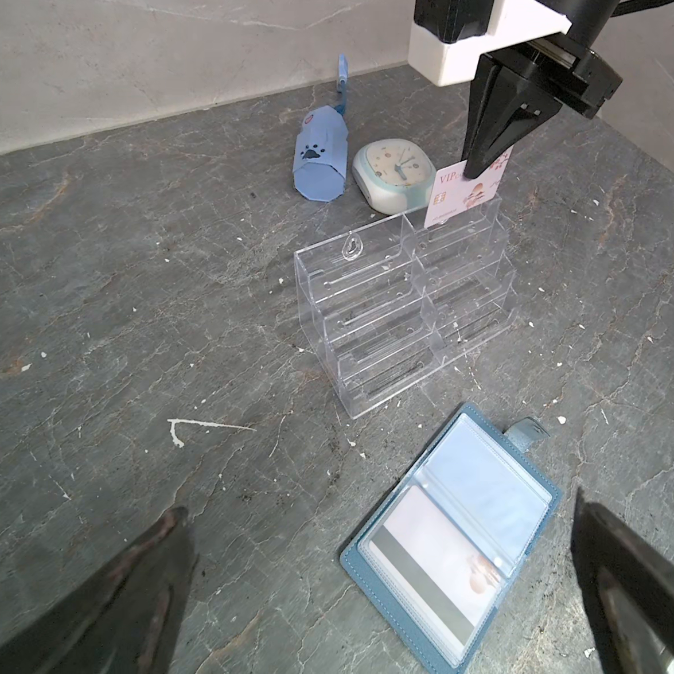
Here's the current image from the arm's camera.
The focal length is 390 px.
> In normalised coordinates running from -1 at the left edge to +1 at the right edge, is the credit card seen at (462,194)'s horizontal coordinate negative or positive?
positive
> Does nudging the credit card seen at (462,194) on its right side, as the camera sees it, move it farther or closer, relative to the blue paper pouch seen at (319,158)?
closer
